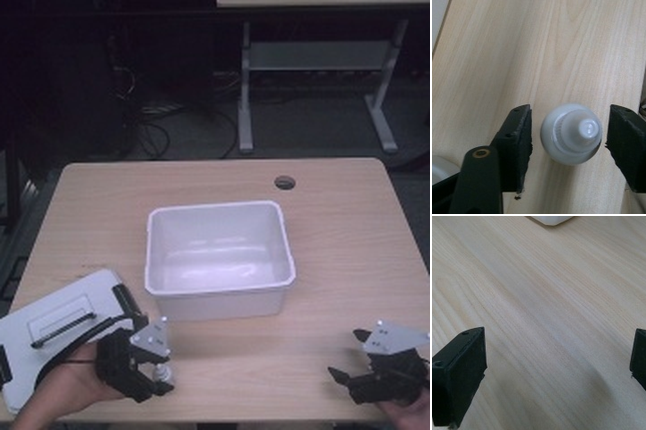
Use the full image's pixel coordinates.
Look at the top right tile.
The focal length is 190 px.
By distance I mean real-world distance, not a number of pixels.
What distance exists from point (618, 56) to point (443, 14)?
0.466 ft

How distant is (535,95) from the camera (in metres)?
0.149

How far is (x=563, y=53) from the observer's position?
0.507ft

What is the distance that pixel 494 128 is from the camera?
0.475 feet

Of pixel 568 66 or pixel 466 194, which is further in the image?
pixel 568 66

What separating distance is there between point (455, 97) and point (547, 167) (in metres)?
0.085

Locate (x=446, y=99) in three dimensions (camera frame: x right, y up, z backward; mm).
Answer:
(-68, 6, -149)

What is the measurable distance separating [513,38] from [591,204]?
140 mm

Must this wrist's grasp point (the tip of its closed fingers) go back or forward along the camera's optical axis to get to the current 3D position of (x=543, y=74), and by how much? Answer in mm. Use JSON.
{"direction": "forward", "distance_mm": 39}

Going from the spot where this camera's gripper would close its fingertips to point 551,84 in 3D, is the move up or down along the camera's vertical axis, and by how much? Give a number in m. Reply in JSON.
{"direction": "up", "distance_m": 0.025}

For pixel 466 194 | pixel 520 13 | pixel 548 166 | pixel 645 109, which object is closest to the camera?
pixel 466 194

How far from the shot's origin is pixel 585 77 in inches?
5.95

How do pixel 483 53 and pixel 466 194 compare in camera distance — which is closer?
pixel 466 194

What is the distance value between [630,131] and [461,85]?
0.123 m

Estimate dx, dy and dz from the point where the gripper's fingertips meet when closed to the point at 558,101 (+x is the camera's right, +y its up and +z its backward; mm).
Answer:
(-2, 12, -36)

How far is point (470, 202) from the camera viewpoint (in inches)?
1.95

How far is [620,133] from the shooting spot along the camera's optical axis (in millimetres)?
87

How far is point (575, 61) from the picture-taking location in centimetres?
15.3

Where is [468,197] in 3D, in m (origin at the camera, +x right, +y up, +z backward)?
(-0.018, -0.023, -0.051)

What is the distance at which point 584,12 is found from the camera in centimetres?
16.1

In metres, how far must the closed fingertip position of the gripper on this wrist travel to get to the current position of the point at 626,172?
0.043

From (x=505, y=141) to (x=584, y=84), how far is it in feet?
0.313

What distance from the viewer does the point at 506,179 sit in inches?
3.01

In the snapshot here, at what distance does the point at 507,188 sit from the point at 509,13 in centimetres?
13.7

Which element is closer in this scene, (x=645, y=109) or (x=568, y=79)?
(x=568, y=79)

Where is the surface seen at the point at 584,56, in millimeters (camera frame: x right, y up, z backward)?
(37, 41, -154)

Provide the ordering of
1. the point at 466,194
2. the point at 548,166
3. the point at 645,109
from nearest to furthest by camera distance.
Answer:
the point at 466,194, the point at 548,166, the point at 645,109
